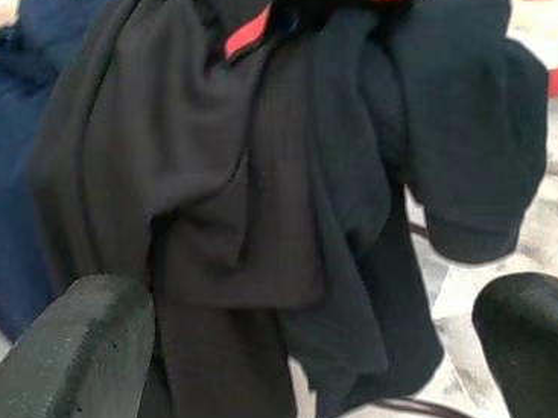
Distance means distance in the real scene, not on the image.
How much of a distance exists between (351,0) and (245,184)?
10.6 cm

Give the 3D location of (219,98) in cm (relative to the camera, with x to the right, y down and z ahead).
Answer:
(-3.1, -5.7, 32.7)

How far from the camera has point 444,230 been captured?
321mm

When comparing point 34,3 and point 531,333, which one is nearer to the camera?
point 531,333

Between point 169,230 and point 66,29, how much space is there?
7.52 inches

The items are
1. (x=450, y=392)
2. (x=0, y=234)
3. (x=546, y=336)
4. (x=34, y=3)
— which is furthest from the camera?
(x=450, y=392)

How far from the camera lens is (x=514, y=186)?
0.999 feet

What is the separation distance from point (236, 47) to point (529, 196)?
172 mm

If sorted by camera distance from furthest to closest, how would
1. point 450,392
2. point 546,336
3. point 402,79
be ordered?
point 450,392, point 402,79, point 546,336

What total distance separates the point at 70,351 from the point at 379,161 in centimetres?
25.4

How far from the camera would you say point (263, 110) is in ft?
1.034

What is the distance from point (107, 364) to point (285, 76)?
0.256 m

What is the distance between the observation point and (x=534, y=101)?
298 mm

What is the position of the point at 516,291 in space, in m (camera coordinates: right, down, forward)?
(0.036, 0.013, 0.093)

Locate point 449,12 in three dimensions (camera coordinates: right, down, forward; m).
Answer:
(0.082, -0.094, 0.306)

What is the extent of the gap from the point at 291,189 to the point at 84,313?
23.5 cm

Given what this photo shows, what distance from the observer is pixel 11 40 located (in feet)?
1.495

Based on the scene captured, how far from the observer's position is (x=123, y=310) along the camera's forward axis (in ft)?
0.280

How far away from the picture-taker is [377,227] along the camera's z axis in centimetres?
32.5

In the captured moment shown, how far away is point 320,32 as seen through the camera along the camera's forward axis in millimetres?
312

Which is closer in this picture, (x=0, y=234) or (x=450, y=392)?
(x=0, y=234)

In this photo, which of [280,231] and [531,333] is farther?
[280,231]

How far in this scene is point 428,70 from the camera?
0.966ft
